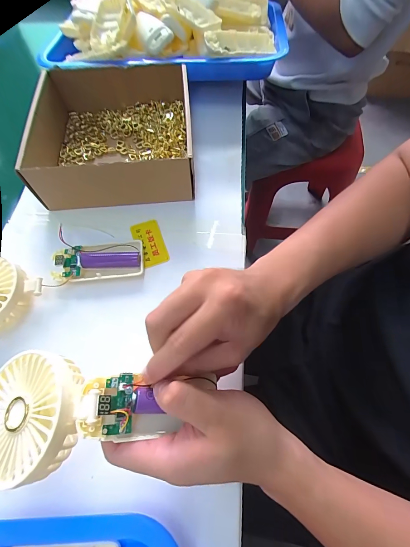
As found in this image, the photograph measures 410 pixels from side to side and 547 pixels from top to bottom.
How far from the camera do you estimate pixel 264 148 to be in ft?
2.327

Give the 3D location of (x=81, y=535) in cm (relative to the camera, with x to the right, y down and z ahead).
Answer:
(-9.1, 19.4, 20.8)

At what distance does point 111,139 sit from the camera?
1.425 ft

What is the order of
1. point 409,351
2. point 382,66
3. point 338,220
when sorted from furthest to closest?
point 382,66 > point 338,220 > point 409,351

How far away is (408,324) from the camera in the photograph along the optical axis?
0.898 ft

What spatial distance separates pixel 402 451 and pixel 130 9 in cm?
67.0

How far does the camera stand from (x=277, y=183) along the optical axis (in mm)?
834

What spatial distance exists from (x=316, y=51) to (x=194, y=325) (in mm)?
696

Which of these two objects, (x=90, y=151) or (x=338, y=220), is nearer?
(x=338, y=220)

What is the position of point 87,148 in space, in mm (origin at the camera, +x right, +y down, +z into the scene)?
(-177, -187, 423)

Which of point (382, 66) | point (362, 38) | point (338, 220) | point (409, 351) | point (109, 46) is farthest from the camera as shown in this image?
point (382, 66)

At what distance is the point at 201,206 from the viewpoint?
383 millimetres

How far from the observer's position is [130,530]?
0.690 feet

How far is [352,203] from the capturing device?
321mm

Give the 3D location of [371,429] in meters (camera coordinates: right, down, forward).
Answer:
(0.171, 0.160, 0.289)

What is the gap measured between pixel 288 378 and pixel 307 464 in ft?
0.626

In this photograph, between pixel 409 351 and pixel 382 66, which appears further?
pixel 382 66

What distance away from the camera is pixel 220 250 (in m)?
0.350

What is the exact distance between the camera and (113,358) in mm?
310

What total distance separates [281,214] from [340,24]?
82.5 centimetres

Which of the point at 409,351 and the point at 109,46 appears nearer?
the point at 409,351

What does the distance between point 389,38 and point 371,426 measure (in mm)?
630

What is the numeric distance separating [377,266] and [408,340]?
9.5 centimetres
